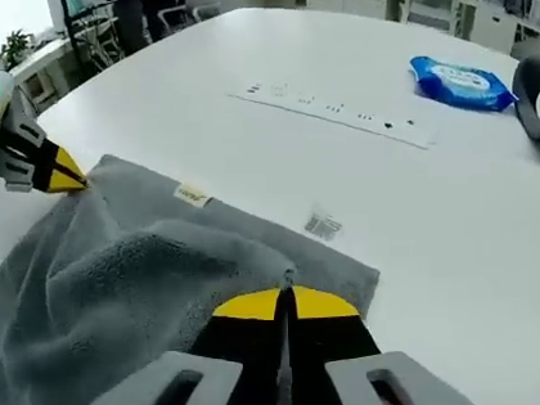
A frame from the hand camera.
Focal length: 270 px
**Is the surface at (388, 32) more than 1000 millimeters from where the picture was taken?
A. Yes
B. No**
B

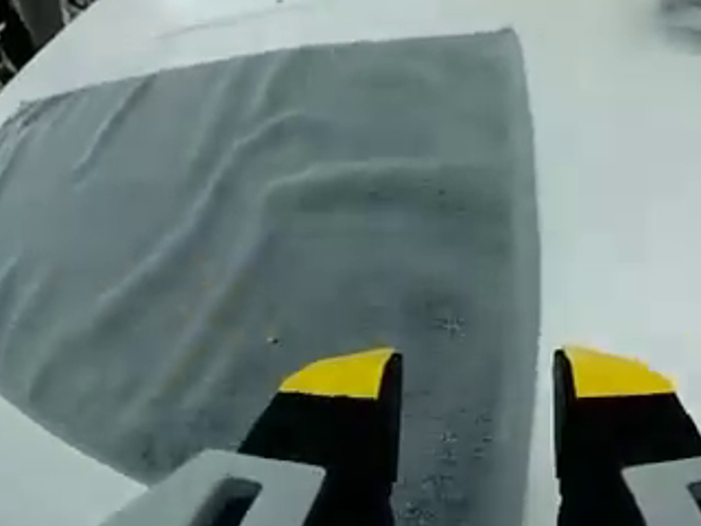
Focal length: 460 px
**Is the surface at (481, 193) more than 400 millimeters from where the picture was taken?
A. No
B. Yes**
A

